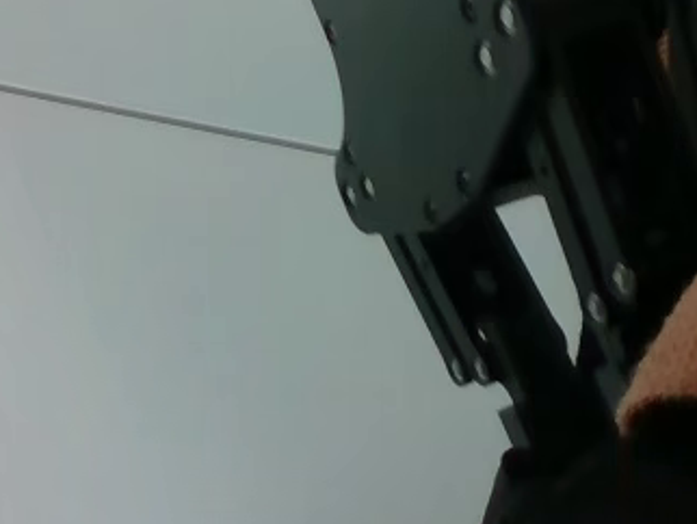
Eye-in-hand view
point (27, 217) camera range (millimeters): 564
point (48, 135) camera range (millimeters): 582
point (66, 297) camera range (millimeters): 545
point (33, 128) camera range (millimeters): 585
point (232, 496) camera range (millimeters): 504
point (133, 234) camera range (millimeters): 557
